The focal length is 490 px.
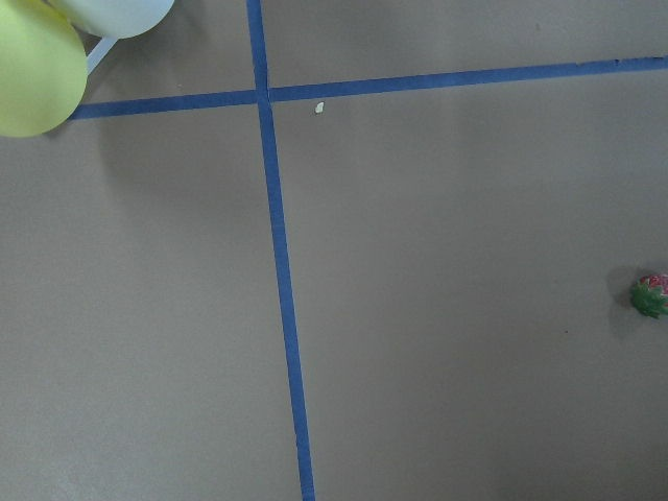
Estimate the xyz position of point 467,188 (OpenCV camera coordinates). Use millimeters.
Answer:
(99, -49, 363)

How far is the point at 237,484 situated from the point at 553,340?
26.7 cm

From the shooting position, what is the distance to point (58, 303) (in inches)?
13.66

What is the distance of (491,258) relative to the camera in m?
0.369

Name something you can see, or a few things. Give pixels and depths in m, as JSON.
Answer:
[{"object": "strawberry", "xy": [651, 295], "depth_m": 0.353}]

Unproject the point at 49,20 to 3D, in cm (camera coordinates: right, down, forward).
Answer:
(-13.8, -11.3, 23.4)

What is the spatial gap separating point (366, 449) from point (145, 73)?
0.320 m

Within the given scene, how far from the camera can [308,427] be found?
36.9 centimetres

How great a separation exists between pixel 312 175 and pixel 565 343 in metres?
0.235

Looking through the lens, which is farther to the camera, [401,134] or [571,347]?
[571,347]

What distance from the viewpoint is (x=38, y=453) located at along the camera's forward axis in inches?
13.97

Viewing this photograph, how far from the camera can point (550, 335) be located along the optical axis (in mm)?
378

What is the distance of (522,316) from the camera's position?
375 mm

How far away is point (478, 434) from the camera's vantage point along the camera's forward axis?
380mm

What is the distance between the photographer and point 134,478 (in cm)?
36.2

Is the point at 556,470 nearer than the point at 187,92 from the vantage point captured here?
No

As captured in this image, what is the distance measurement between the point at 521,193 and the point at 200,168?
0.780 feet
